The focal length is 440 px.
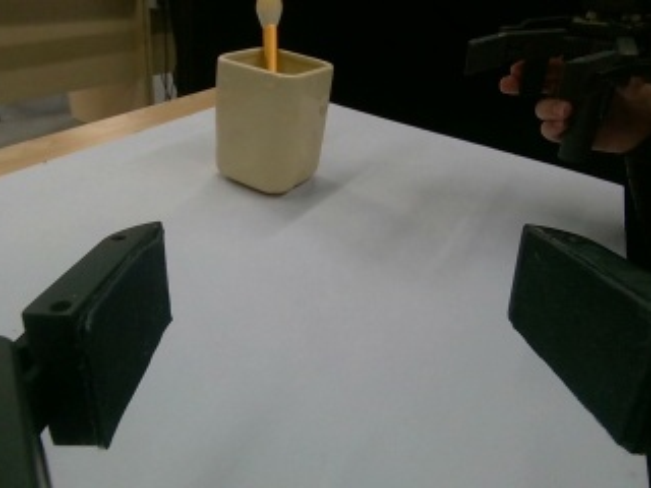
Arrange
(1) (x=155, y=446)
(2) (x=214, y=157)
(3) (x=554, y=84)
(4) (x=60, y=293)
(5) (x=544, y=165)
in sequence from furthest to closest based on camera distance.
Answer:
1. (5) (x=544, y=165)
2. (2) (x=214, y=157)
3. (3) (x=554, y=84)
4. (1) (x=155, y=446)
5. (4) (x=60, y=293)

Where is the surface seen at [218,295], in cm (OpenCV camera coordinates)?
(-7.2, 3.4, 29.0)

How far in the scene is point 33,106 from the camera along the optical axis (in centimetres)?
217.7

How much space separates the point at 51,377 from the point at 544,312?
0.316ft

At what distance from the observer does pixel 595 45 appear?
0.331 m

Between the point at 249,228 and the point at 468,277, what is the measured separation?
0.178 m

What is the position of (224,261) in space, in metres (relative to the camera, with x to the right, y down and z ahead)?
(-0.075, 0.013, 0.322)

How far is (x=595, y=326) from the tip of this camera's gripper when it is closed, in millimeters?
56

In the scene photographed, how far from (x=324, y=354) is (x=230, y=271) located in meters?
0.095

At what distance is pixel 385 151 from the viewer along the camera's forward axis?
1.755ft

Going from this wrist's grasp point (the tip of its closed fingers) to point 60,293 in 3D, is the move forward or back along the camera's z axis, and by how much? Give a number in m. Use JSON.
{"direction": "back", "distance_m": 0.043}

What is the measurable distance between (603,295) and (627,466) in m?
0.213

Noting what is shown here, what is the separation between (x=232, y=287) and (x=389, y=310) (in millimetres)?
108

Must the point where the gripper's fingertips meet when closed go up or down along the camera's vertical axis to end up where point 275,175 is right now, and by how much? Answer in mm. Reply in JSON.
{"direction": "up", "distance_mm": 63}

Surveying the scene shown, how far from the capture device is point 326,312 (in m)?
0.295

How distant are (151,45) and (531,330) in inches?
60.17

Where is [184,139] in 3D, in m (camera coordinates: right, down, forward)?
(-0.158, -0.117, 0.483)

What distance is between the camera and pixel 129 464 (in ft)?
0.627

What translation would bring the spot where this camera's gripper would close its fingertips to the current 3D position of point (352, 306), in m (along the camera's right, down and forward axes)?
(0.016, 0.040, 0.192)

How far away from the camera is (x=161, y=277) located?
0.094 meters

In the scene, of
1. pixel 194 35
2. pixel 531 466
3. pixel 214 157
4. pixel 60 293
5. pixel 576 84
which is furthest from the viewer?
pixel 194 35

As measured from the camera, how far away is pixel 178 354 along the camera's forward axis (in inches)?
9.67

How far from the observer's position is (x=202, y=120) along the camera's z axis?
0.533 metres

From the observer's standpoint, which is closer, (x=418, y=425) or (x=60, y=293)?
(x=60, y=293)

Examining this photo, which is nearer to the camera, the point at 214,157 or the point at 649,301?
the point at 649,301

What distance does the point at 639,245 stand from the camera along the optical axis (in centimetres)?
43.7

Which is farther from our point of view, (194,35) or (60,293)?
(194,35)
